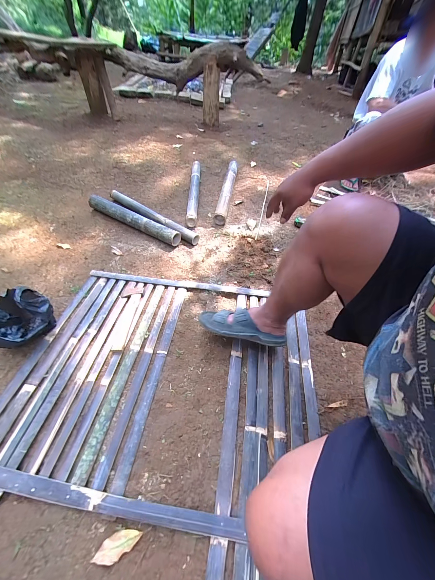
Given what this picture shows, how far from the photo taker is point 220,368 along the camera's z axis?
0.739 m

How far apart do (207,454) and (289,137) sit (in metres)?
2.570

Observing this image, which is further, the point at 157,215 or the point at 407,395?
the point at 157,215

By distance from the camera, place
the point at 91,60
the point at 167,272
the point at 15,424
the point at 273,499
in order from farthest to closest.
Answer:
the point at 91,60 > the point at 167,272 > the point at 15,424 > the point at 273,499

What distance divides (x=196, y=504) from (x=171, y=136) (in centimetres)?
250.2

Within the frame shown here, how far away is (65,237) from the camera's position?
1.126 metres

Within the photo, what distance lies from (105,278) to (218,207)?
26.92 inches

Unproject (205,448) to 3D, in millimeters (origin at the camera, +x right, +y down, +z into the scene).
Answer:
(-30, 412, 595)

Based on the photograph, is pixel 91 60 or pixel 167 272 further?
pixel 91 60

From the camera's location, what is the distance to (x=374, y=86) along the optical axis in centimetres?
135.4

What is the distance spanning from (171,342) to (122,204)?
0.955 metres

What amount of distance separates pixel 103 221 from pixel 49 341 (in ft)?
2.339

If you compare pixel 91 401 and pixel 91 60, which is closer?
pixel 91 401

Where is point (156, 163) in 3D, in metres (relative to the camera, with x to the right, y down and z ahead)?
(-0.451, -0.927, 1.676)

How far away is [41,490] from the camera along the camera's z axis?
0.513 meters

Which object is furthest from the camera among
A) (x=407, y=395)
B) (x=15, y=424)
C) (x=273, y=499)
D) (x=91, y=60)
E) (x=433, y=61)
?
(x=91, y=60)

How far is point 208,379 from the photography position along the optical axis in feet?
2.352

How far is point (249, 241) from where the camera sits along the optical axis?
1.174 m

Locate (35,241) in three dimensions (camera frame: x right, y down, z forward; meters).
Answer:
(-0.866, -0.230, 1.088)

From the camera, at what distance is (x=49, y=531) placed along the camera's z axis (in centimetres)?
48.9

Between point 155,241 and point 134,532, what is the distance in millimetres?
999

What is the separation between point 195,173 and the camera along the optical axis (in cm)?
148.8

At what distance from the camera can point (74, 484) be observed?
20.67 inches
